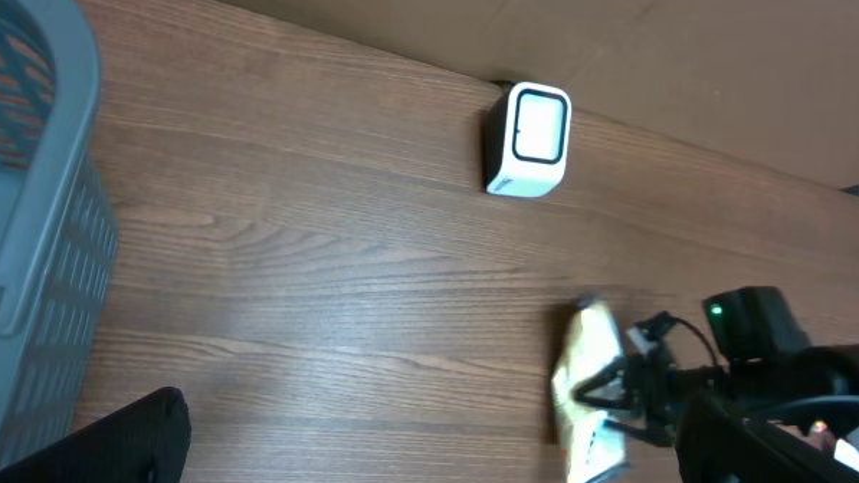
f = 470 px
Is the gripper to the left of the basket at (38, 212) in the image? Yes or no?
No

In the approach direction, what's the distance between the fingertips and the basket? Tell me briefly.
Still 0.110 metres.

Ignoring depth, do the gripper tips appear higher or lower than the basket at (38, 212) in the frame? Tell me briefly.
The gripper tips are lower in the frame.

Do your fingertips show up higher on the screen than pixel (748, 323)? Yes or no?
No.

